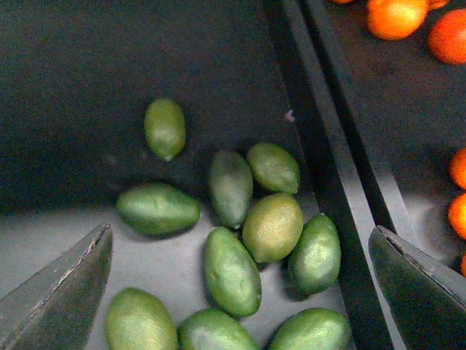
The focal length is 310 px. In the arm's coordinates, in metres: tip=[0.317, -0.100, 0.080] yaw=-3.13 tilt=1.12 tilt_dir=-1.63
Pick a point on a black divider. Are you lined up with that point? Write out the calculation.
Black divider: pixel (317, 153)
Where the gripper would land if it went straight down: (181, 328)
Error right in the image ≈ 0.161 m
Error up in the image ≈ 0.207 m
Image right, in the arm's axes = (cos(yaw), sin(yaw)) = (cos(-3.13), sin(-3.13)) = (-1.000, -0.012)
Image up, in the arm's axes = (-sin(yaw), cos(yaw)) = (0.012, -1.000)
Move = error right * image right + error up * image up = 0.161 * (-1.000, -0.012) + 0.207 * (0.012, -1.000) = (-0.159, -0.209) m
New position = tip + move = (0.317, -0.100) + (-0.159, -0.209) = (0.158, -0.309) m
Length of the move = sqrt((-0.159)^2 + (-0.209)^2) = 0.263 m
Lined up (within 0.02 m)? 0.263 >= 0.02, so no
